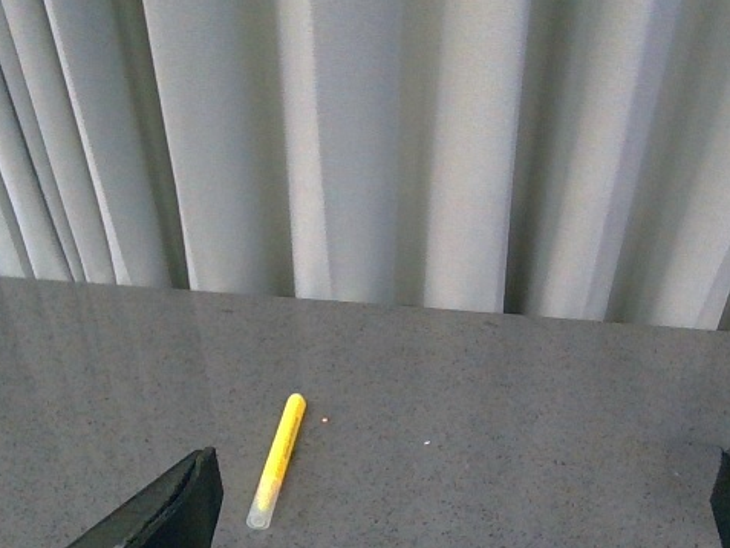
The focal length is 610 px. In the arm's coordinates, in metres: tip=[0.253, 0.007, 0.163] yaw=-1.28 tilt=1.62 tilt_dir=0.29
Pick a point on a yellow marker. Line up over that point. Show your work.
Yellow marker: pixel (277, 461)
Going straight down, the gripper lands: below the image
Offset right in the image ≈ -0.095 m
Offset up in the image ≈ 0.274 m
Image right, in the arm's axes = (cos(yaw), sin(yaw)) = (cos(-1.28), sin(-1.28)) = (0.287, -0.958)
Image up, in the arm's axes = (-sin(yaw), cos(yaw)) = (0.958, 0.287)
Move = offset right × image right + offset up × image up = -0.095 × (0.287, -0.958) + 0.274 × (0.958, 0.287) = (0.235, 0.170) m
Target = tip + move = (0.253, 0.007) + (0.235, 0.170) = (0.488, 0.177) m
Length of the move = √(0.235² + 0.170²) = 0.290 m
Already lined up (within 0.02 m)? 0.290 ≥ 0.02, so no
